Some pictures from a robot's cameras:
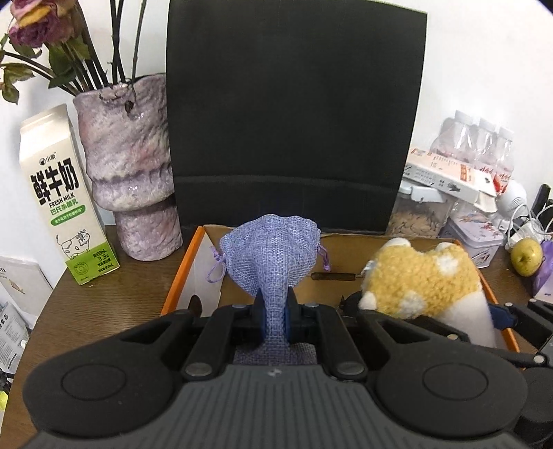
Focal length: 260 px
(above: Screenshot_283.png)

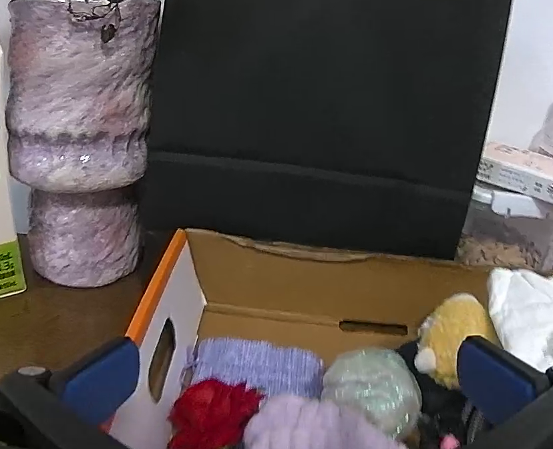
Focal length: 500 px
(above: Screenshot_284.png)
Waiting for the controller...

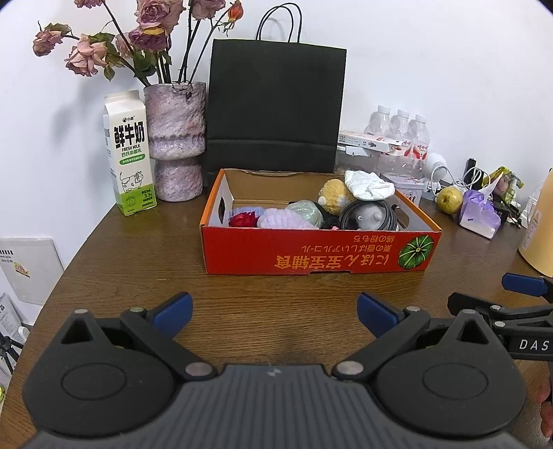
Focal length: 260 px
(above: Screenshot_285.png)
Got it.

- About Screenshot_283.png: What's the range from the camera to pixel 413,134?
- 343 mm
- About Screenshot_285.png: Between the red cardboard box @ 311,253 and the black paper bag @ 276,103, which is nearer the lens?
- the red cardboard box
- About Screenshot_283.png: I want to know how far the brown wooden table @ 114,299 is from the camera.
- 271 mm
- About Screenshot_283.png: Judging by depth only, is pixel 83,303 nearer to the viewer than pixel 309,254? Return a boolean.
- false
